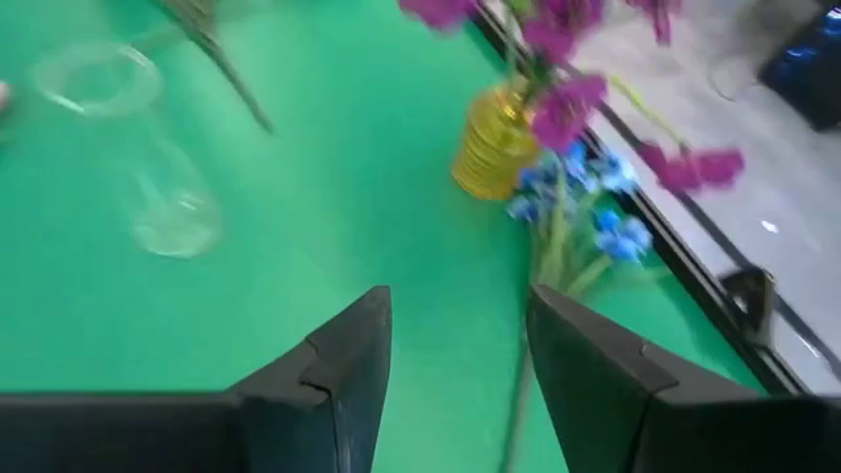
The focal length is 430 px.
[request] gripper to the blue spray at (561, 209): go left or go right? Tell me briefly.
[reply] My answer: right.
[request] What's the camera depth reading for the blue spray at (561, 209), in meters? Tell me briefly.
[reply] Around 0.369 m.
